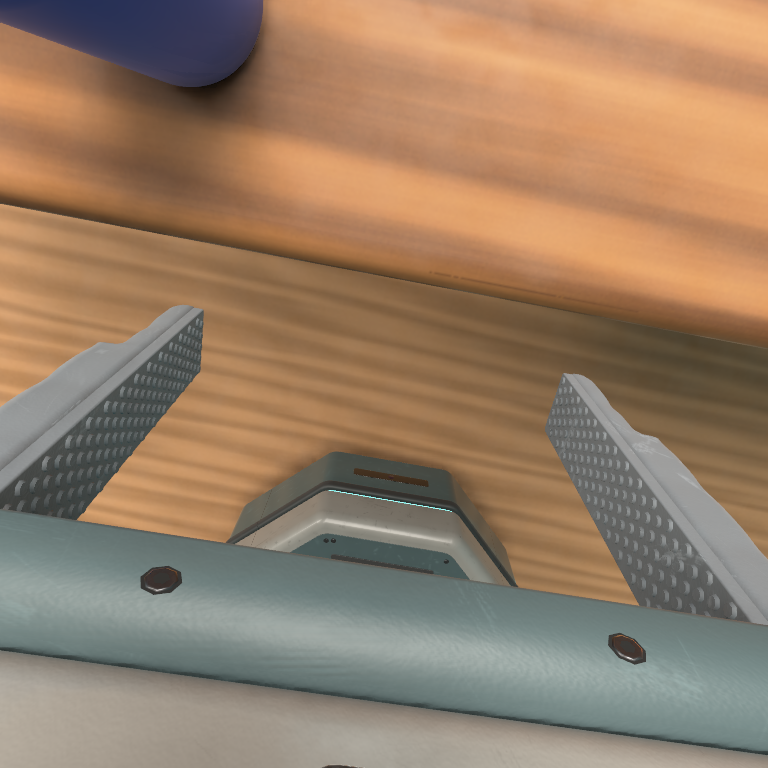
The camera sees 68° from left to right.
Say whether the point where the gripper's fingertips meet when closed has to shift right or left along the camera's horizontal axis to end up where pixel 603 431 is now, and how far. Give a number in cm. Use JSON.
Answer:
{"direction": "right", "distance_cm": 6.5}

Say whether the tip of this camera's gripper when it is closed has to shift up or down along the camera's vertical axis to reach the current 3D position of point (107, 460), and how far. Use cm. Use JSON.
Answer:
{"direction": "down", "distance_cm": 2.3}

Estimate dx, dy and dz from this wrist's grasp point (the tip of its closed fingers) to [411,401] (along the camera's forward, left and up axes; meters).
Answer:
(0.900, -0.054, -0.038)

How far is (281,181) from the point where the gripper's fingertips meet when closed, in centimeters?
11.9

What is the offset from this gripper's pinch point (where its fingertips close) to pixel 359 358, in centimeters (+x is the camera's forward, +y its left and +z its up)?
(87.1, 4.5, 4.4)

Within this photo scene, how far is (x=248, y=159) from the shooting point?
0.266m

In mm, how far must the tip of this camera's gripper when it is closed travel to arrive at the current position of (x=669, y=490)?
104

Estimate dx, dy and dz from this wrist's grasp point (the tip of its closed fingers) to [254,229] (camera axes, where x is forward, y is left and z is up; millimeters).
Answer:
(70, 62, 71)

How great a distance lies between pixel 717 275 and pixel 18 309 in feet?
3.755

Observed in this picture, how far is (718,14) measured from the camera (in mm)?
242

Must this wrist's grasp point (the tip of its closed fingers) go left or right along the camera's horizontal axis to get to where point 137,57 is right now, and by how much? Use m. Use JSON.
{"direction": "left", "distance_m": 0.078}

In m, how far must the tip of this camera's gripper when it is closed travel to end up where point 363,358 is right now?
0.873

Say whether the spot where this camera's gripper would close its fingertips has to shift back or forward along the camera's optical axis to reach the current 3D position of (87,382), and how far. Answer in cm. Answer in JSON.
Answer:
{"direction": "back", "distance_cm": 7.5}

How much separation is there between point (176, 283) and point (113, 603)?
104.9 centimetres

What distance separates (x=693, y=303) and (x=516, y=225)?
99mm

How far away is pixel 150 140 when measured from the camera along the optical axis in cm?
26.4

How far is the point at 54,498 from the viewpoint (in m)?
0.112

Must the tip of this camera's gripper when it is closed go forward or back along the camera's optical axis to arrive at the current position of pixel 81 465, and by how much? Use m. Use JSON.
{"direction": "back", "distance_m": 0.085}

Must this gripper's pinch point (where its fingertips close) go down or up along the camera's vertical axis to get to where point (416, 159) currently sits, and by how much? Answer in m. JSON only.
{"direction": "up", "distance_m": 0.099}

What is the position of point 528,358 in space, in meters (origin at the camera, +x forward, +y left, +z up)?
(1.073, -0.271, 0.048)
